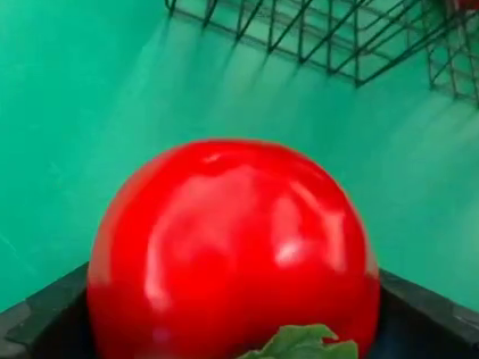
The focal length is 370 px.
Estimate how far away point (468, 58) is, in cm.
35.7
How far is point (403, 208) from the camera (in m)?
0.26
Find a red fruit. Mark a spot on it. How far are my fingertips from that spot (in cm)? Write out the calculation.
Where the fingertips would meet: at (226, 270), depth ≈ 11.0 cm
Red fruit: at (232, 258), depth ≈ 6.5 cm
Forward = object depth - fingertip depth = 6.5 - 11.0 = -4.5 cm
Right of the fingertips ≈ -0.3 cm
Down from the fingertips ≈ -1.0 cm
Straight-line distance = √(forward² + right² + down²) = √((-4.5)² + (-0.3)² + (-1.0)²) = 4.6 cm
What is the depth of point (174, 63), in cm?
24.5
